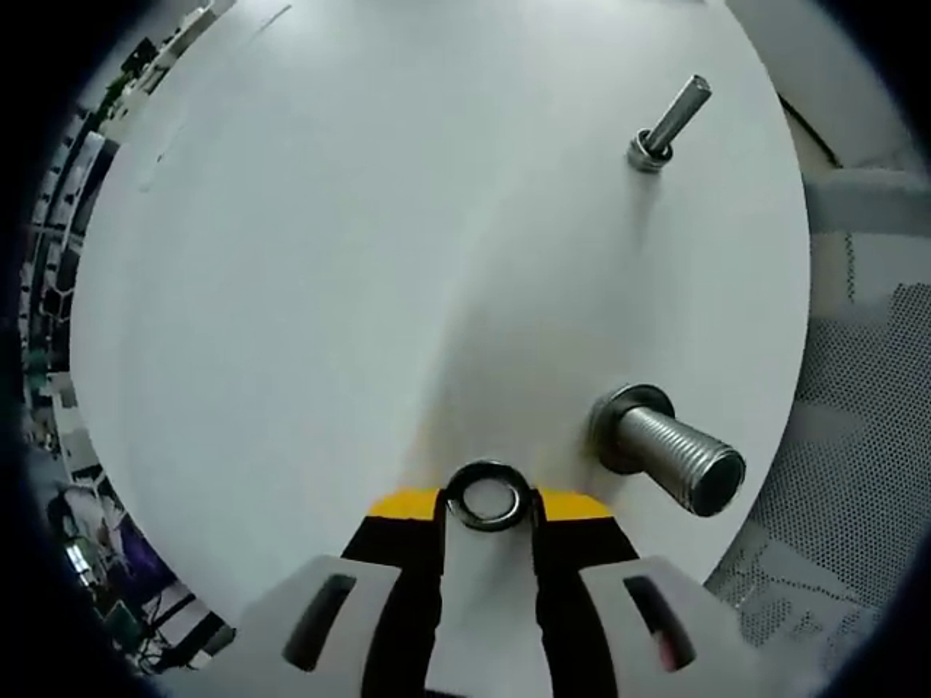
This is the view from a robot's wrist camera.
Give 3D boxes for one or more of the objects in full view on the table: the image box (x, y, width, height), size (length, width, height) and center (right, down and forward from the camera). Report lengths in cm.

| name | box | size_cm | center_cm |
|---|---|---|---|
| large threaded metal bolt | [591, 385, 155, 131] | [3.4, 2.7, 6.9] | [5.9, 2.9, 8.3] |

